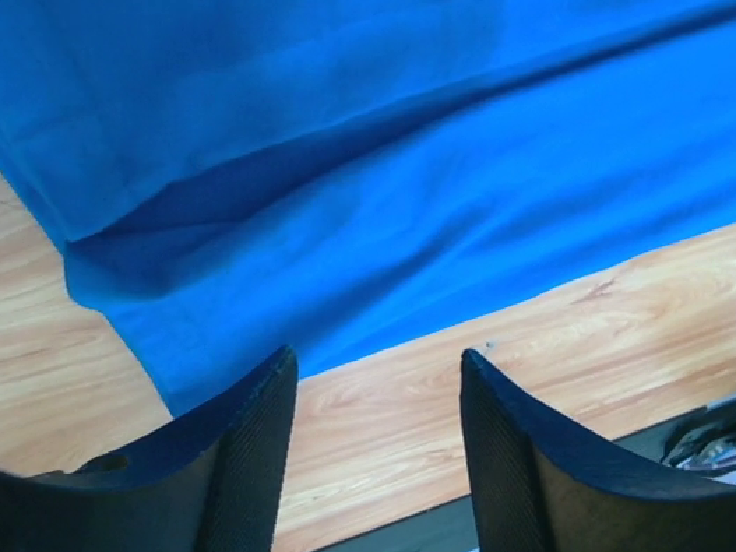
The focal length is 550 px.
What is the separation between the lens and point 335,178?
6.47 inches

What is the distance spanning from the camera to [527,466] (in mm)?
77

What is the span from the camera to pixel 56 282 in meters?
0.163

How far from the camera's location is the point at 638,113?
19.2cm

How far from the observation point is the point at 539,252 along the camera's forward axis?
0.229 metres

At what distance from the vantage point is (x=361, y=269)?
0.641ft

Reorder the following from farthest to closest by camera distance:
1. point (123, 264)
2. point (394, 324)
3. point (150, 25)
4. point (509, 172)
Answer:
1. point (394, 324)
2. point (509, 172)
3. point (123, 264)
4. point (150, 25)

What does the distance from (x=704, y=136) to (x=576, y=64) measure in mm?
83

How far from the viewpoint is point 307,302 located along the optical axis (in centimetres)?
19.6

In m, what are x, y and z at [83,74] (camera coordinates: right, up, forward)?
(-0.064, 0.046, 0.125)

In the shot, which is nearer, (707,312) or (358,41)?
(358,41)

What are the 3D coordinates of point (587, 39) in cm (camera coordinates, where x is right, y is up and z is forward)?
(6.6, 7.2, 16.4)

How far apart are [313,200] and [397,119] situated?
35mm

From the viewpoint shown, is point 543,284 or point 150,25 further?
point 543,284

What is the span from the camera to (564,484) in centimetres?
6.3

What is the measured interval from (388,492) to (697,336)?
0.229 meters

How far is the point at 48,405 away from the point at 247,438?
0.142 m

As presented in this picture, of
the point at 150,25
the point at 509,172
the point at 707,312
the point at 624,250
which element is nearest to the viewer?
the point at 150,25

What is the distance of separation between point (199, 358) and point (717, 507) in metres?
0.181

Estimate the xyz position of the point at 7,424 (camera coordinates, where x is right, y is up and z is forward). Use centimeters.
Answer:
(-12.9, -5.3, 19.4)

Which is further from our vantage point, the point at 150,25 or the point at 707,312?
the point at 707,312

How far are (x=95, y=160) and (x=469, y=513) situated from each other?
39.2cm

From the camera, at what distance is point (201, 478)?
6.9 cm
